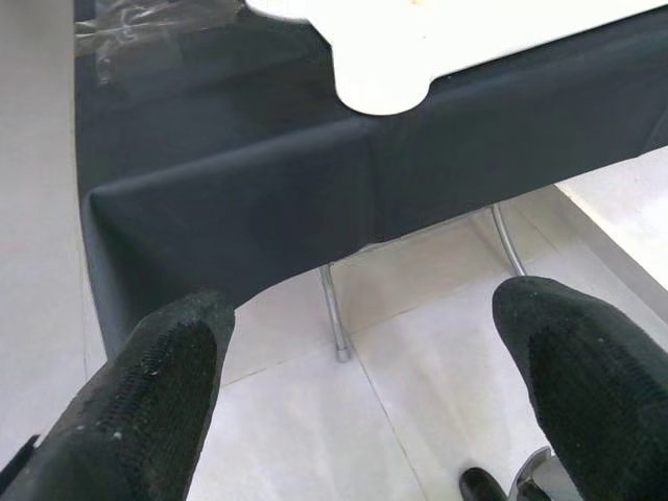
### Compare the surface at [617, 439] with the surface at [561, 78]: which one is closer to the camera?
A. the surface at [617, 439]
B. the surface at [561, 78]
A. the surface at [617, 439]

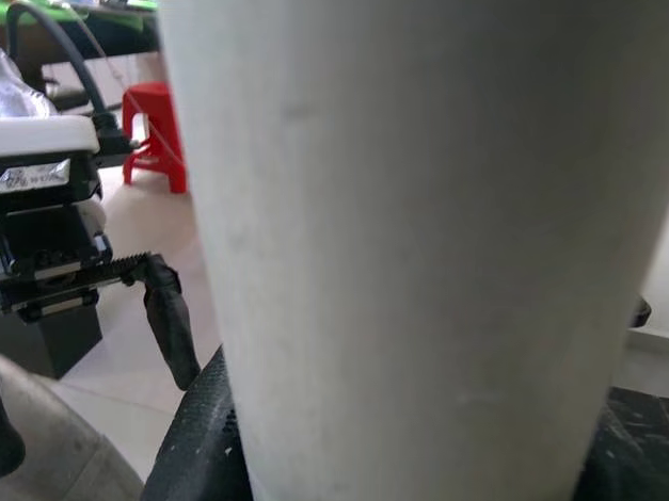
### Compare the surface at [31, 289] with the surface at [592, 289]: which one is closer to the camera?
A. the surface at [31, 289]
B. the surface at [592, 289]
B. the surface at [592, 289]

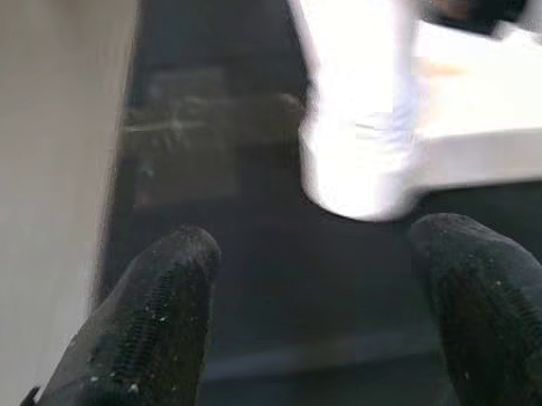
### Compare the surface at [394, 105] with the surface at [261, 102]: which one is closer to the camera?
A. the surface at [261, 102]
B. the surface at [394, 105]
B. the surface at [394, 105]

